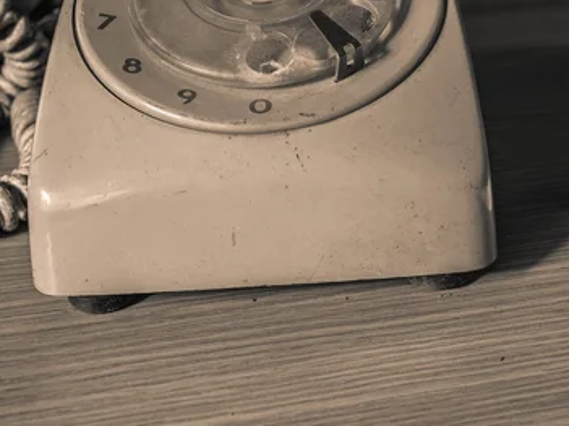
[request] I want to know how far the telephone base located at 133,298 is from the camera. Round it.
[reply] Approximately 53 cm.
[request] Between the telephone base located at 133,298 and the telephone rubber foot located at 104,302, what's the distance? Round it.
[reply] Approximately 1 cm.
[request] I want to know how far the telephone rubber foot located at 104,302 is from the camera. Round it.
[reply] Approximately 52 cm.
